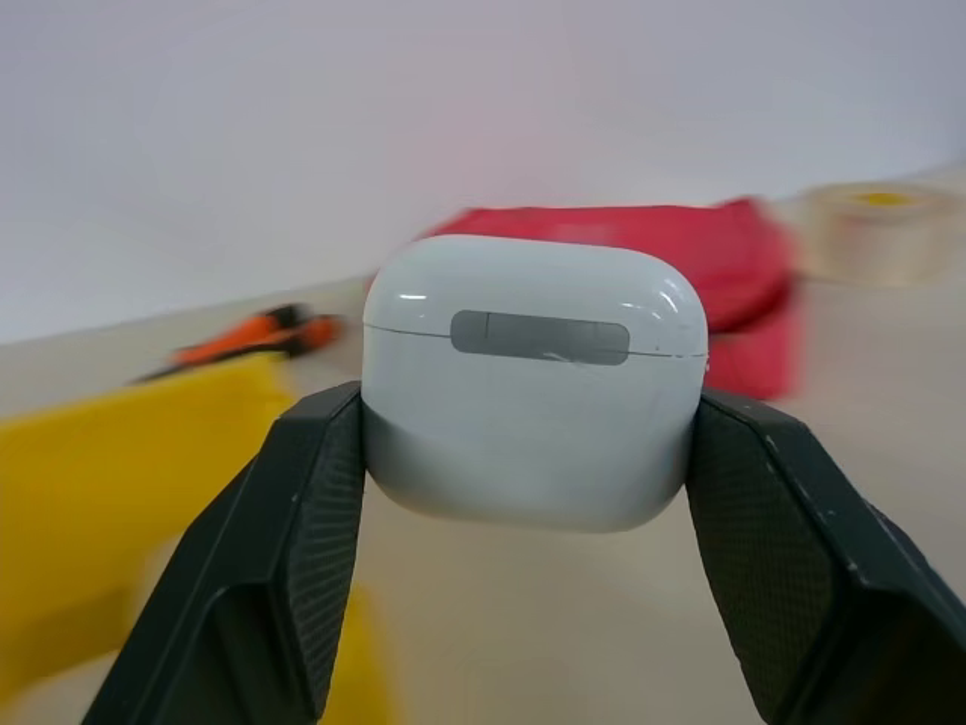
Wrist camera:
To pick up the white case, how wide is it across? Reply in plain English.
I'd estimate 50 millimetres.
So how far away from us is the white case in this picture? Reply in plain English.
About 86 millimetres.
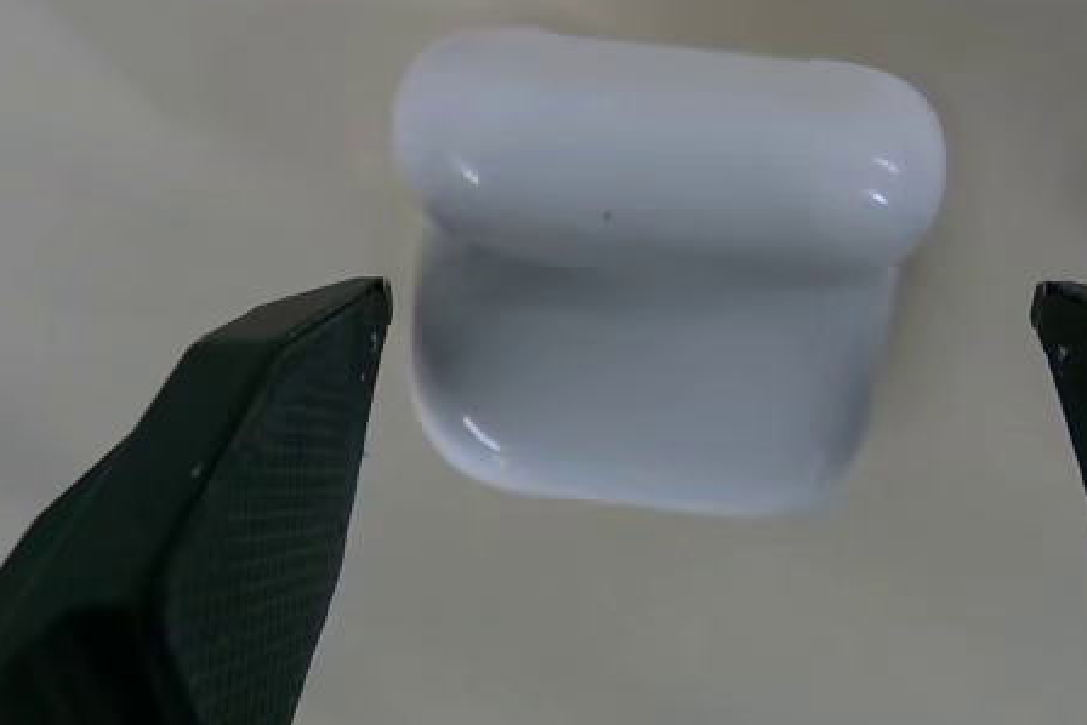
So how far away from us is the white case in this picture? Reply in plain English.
About 99 millimetres.
